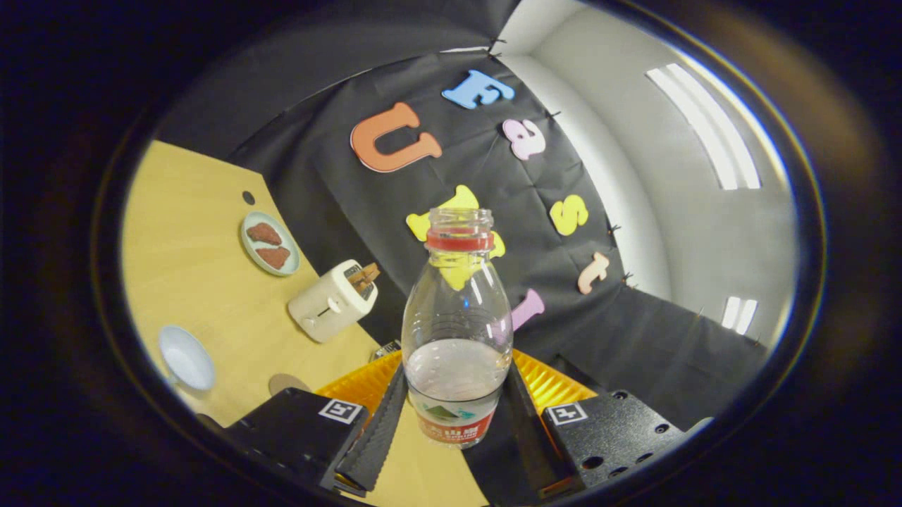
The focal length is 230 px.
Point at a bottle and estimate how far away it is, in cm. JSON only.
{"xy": [455, 329], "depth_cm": 9.8}
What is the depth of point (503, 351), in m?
0.103
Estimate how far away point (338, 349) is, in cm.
47.7
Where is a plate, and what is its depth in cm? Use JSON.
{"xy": [283, 272], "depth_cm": 45.0}
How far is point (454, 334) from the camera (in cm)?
9.8
